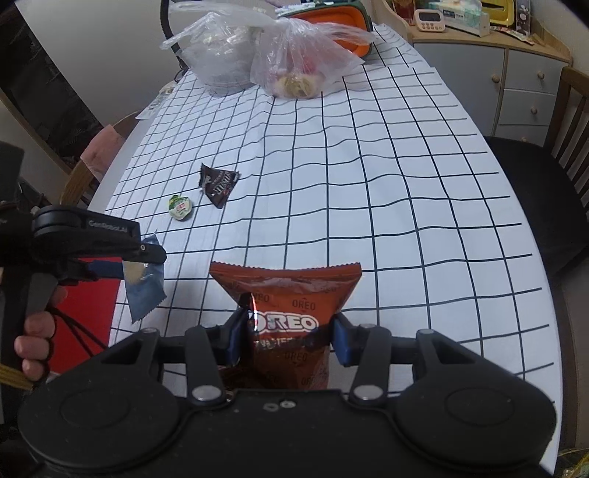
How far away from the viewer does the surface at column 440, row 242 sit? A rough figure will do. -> Looks like 0.24 m.
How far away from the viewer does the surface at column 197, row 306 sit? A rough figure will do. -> Looks like 0.30 m.
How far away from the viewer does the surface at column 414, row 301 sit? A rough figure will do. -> Looks like 0.23 m.
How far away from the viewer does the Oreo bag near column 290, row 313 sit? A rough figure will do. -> Looks like 0.12 m.
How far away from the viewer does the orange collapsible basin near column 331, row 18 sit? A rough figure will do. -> Looks like 0.38 m.
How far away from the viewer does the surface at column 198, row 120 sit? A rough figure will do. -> Looks like 0.53 m.
